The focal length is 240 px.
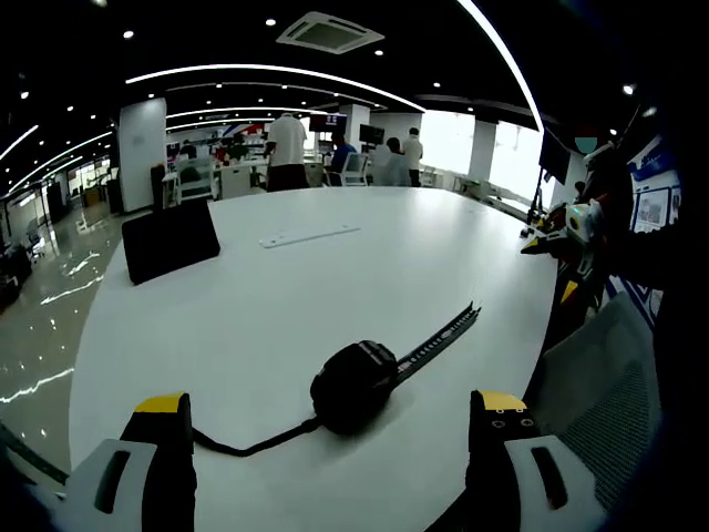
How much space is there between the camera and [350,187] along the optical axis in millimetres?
1255

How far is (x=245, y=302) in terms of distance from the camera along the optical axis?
1.205 feet

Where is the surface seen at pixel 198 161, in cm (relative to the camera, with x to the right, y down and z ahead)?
(-177.7, -147.7, 224.2)

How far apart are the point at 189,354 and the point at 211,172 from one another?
290.9 centimetres

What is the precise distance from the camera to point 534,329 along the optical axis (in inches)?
14.08

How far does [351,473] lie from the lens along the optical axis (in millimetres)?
169

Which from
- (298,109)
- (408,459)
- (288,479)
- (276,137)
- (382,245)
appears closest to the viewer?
(288,479)

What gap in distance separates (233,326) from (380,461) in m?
0.267

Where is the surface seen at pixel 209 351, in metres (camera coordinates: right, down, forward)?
(-0.179, 0.096, 0.272)

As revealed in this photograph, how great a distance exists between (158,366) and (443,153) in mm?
6157

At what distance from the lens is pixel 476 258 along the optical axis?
611 mm

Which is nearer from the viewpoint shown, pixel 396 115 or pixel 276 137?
pixel 276 137

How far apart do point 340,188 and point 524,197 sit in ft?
15.352

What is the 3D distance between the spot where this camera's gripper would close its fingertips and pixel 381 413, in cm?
15.0

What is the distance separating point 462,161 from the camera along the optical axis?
14.596ft

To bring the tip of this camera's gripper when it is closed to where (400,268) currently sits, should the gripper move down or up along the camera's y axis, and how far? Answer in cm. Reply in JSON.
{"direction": "up", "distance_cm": 8.5}

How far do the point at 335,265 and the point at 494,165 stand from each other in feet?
17.978

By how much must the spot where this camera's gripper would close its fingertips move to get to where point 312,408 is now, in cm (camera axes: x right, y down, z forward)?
(-3.6, 8.1, 11.4)

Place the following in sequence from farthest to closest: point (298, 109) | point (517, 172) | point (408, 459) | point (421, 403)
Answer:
point (298, 109) → point (517, 172) → point (421, 403) → point (408, 459)

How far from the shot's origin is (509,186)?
3853 millimetres

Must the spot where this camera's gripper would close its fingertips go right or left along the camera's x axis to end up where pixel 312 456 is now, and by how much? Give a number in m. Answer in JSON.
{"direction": "left", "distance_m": 0.033}

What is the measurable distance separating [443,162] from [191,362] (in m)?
6.095

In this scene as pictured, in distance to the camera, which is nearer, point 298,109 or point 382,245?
point 382,245

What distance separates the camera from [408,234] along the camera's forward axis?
70.6 cm

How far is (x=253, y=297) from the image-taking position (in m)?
0.379

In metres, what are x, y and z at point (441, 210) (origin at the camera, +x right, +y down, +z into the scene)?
(0.497, -0.357, 1.076)
